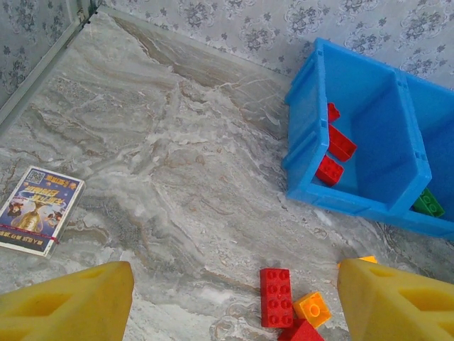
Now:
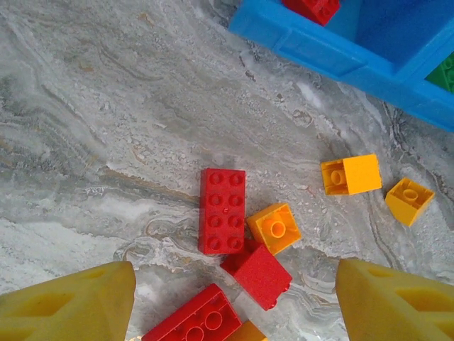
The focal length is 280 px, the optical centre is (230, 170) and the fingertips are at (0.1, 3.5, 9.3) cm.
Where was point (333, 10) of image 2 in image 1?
[340, 172]
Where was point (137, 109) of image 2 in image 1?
[221, 232]
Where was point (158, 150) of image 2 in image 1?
[233, 257]
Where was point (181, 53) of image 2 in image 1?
[243, 197]
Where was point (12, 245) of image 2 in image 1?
[152, 319]
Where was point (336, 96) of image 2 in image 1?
[341, 217]
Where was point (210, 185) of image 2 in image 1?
[268, 279]
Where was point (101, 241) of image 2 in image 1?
[202, 318]
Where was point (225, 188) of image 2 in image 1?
[277, 281]
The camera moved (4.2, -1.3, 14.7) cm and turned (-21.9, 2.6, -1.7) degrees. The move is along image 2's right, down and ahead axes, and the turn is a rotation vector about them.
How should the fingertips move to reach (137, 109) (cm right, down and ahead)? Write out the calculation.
In image 1: (221, 232)
Lens distortion: small
With the camera's turn undone = (221, 232) rotated by (21.9, -2.6, 1.7) degrees = (208, 123)
Parallax in x = 208 - 137 = 71 px
Pixels from centre = 208 - 230 = -22 px
Depth = (focal length * move right - pixels from centre * move ahead) / parallax = (280 * 4.2 - (-22) * 14.7) / 71 = (1176 - (-323.4)) / 71 = 1499.4 / 71 = 21.1 cm
Right of the camera = (x - centre x) * depth / focal length = (137 - 230) * 21.1 / 280 = -7.0 cm
Down from the camera = (y - centre y) * depth / focal length = (109 - 170) * 21.1 / 280 = -4.6 cm
Offset = (right, down, depth) - fingertips = (-7.0, -4.6, 21.1) - (0.1, 3.5, 9.3) = (-7.1, -8.1, 11.8) cm
Would the fingertips close on that exact spot? no
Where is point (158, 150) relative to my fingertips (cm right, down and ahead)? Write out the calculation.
In image 1: (233, 257)
Lens distortion: small
With the camera's turn undone = (233, 257) rotated by (21.9, -2.6, 1.7) degrees = (219, 147)
Parallax in x = 219 - 158 = 61 px
Pixels from centre = 219 - 230 = -11 px
Depth = (focal length * move right - pixels from centre * move ahead) / parallax = (280 * 4.2 - (-11) * 14.7) / 61 = (1176 - (-161.7)) / 61 = 1337.7 / 61 = 21.9 cm
Right of the camera = (x - centre x) * depth / focal length = (158 - 230) * 21.9 / 280 = -5.6 cm
Down from the camera = (y - centre y) * depth / focal length = (150 - 170) * 21.9 / 280 = -1.6 cm
Offset = (right, down, depth) - fingertips = (-5.6, -1.6, 21.9) - (0.1, 3.5, 9.3) = (-5.7, -5.1, 12.6) cm
Would the fingertips close on that exact spot? no
